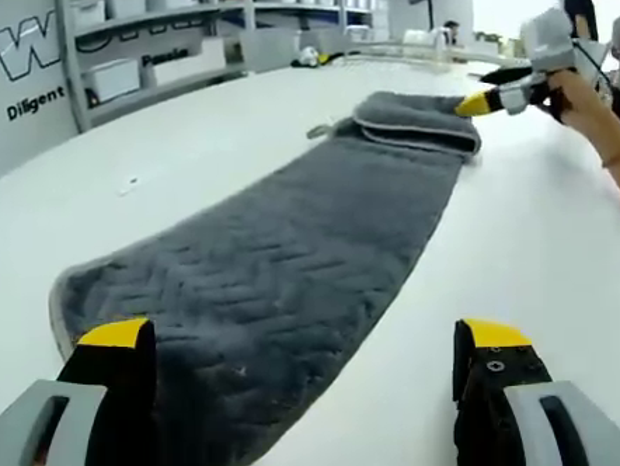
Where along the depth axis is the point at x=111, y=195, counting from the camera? About 313 millimetres from the camera.
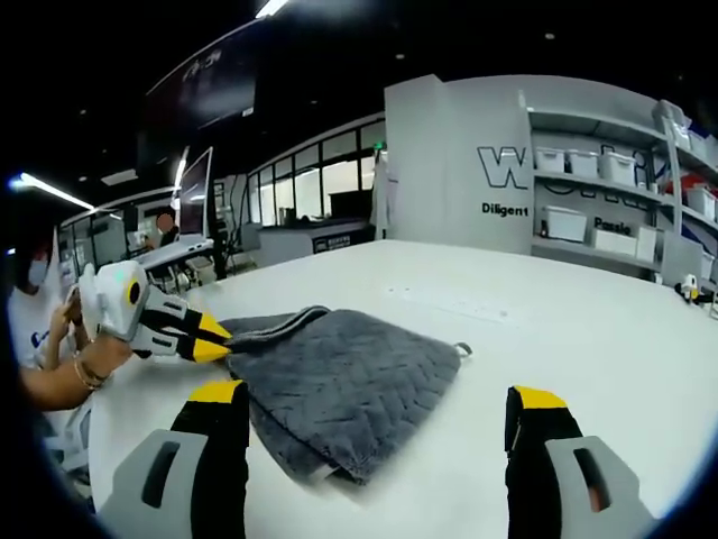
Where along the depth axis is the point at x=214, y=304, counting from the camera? About 440 millimetres from the camera.
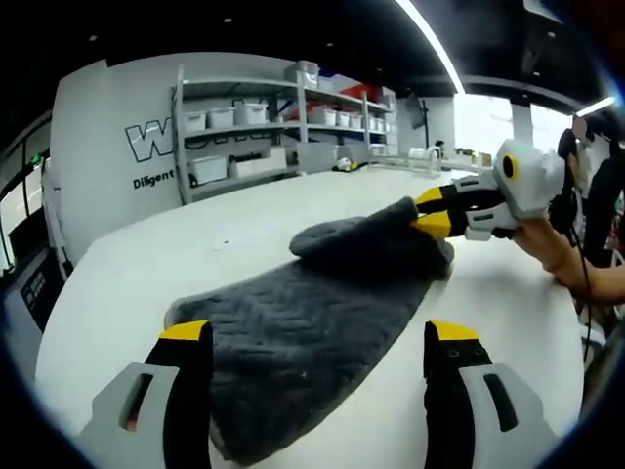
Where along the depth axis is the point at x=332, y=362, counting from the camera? About 135 millimetres from the camera.
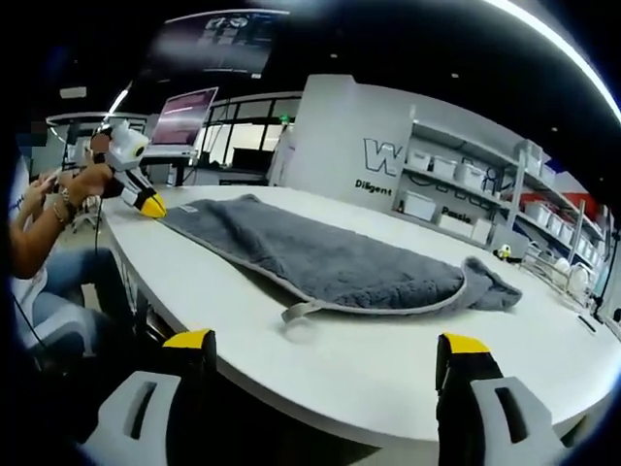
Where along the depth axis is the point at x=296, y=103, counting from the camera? About 3258 millimetres from the camera.
